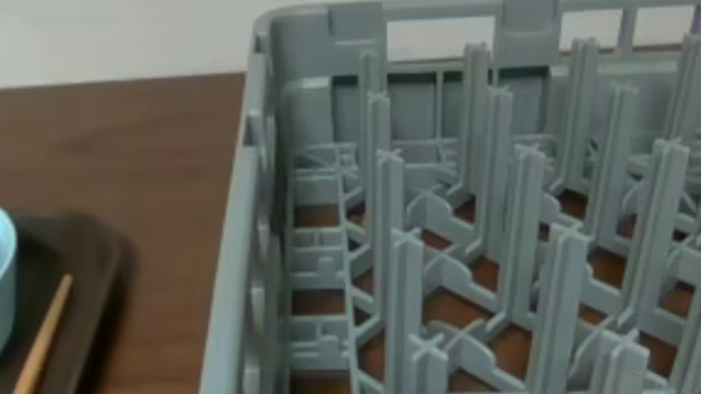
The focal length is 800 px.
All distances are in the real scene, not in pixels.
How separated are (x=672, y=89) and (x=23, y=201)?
1.237 feet

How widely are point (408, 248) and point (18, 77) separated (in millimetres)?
446

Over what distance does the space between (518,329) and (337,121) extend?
0.173 metres

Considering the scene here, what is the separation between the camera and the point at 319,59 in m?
0.449

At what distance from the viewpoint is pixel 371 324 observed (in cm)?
34.1

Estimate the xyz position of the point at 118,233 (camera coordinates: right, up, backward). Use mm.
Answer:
(-128, -20, -427)

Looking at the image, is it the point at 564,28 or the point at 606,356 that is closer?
the point at 606,356

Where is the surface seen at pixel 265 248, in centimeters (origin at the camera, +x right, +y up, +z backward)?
(-3.2, -1.9, -29.4)

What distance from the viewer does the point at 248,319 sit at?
0.767 feet

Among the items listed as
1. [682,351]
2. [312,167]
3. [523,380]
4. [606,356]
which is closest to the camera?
[606,356]

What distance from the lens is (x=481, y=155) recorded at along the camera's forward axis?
1.329 ft

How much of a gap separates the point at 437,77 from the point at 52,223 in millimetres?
232

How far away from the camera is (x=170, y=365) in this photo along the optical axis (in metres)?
0.339

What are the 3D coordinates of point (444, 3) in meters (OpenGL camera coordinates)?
(0.050, 0.106, -0.439)

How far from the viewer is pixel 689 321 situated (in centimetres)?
29.3

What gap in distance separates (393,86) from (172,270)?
0.168 meters

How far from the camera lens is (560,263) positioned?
268 millimetres

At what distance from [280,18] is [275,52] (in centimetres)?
2.0

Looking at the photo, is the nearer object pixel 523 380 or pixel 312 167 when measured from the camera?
pixel 523 380

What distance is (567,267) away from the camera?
267mm

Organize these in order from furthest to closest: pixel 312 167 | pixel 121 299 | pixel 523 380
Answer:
pixel 312 167
pixel 121 299
pixel 523 380

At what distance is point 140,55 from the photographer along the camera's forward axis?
0.596 m
